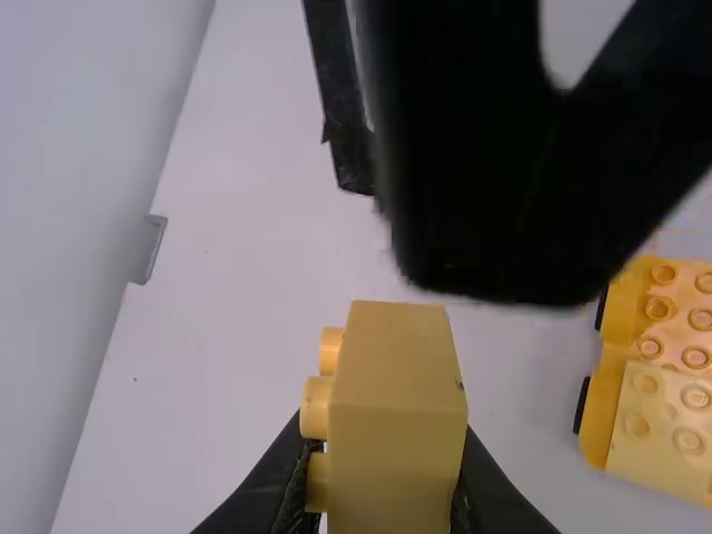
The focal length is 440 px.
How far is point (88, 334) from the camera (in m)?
0.406
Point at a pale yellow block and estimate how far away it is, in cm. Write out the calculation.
Pixel: (661, 442)
Opposite edges: (657, 488), (680, 372)
Apparent span = √((680 − 657)² + (488 − 372)²) = 118 px
Physical span ≈ 4.6 cm
Distance from the camera = focal length × physical span / apparent span = 440 × 4.6 / 118 = 17.2 cm
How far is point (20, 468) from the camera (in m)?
0.377
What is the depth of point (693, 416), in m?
0.157
